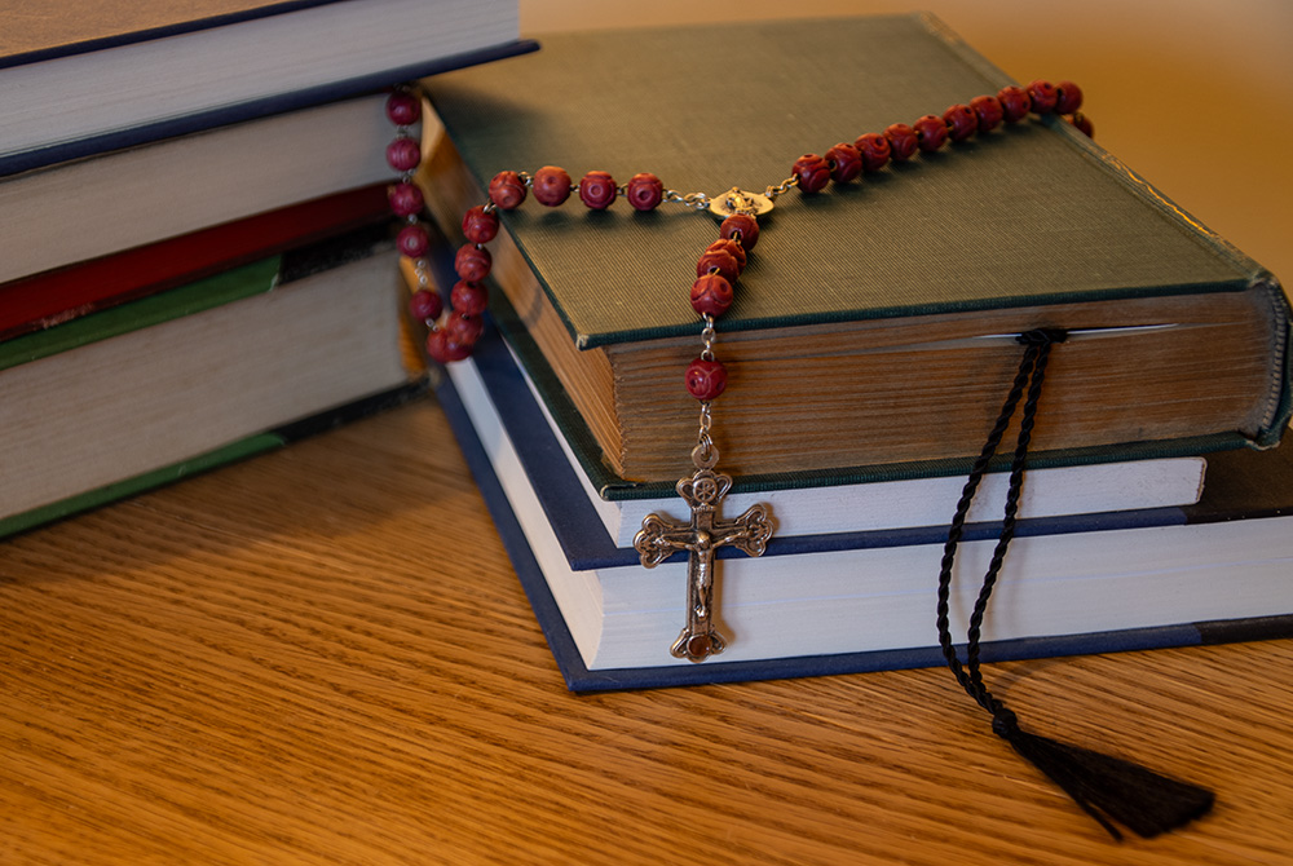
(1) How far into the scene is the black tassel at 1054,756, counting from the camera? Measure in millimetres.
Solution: 402 mm.
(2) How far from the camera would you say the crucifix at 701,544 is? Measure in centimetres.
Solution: 40.2 cm.
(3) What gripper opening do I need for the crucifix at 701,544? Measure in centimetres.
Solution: 2.7 cm.
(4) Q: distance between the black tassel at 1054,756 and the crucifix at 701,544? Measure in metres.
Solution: 0.086 m.
